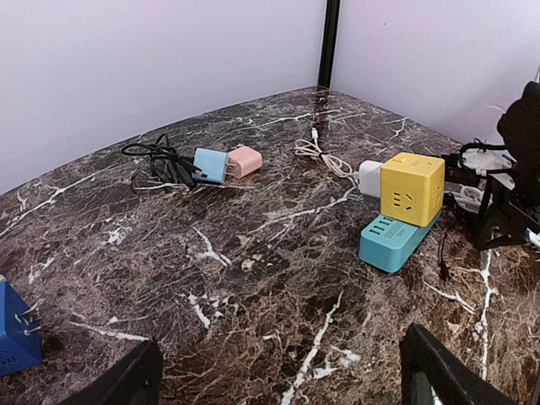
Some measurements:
**Question:** Is it necessary for the pink charger seen at 245,159 to move right to become aligned with the motionless gripper?
(a) Yes (b) No
**Answer:** a

**Question:** Advancing 4.5 inches: do the gripper fingertips stop short of the teal USB block seen at 389,240?
(a) No (b) Yes
**Answer:** b

**Question:** To reach the yellow cube socket seen at 411,177, which way would the pink charger seen at 245,159 need to slide across the image, right or left?
(a) left (b) right
**Answer:** b

**Question:** Left or right: which lateral move takes the gripper toward the teal USB block seen at 389,240?
(a) right (b) left
**Answer:** a

